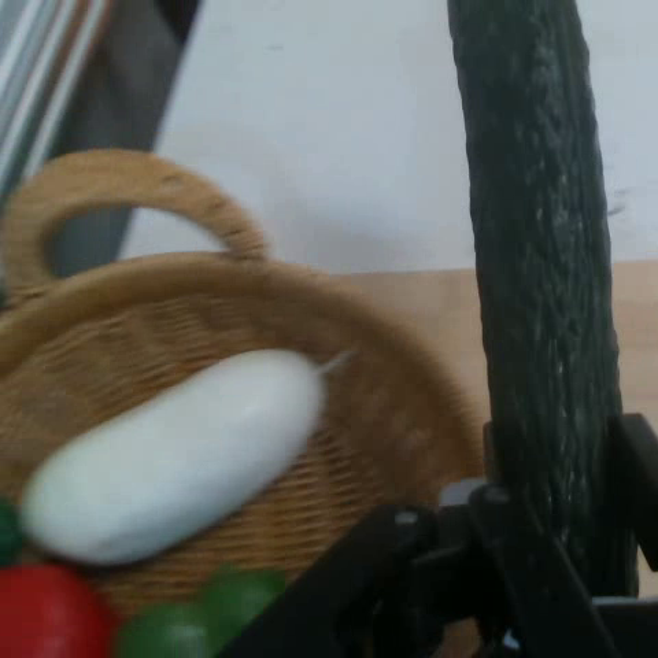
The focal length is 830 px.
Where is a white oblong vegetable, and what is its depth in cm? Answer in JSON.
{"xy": [169, 461], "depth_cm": 31.8}
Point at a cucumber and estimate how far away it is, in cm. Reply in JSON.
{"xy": [542, 273], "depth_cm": 16.3}
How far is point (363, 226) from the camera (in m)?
0.43
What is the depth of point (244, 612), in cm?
28.8
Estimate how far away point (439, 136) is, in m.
0.44
